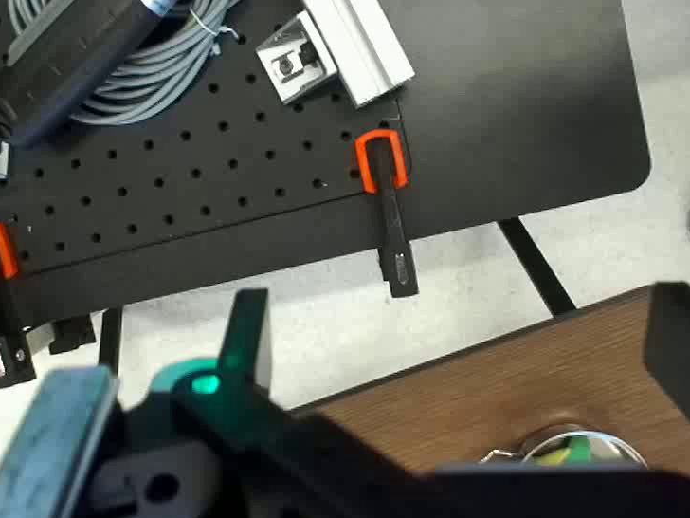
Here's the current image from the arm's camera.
**Question:** Locate the black pegboard table with one point. Don't guess: give unknown if it isn't shown.
**Answer:** (495,83)

**Question:** how far away is the spot at (177,13) from the camera in this shot
I need it in millimeters.
**Answer:** 449 mm

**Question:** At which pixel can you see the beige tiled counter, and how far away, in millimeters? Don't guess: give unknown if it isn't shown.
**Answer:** unknown

**Question:** Looking at this photo, what's the depth of the spot at (446,413)? I need it in millimeters.
**Answer:** 501 mm

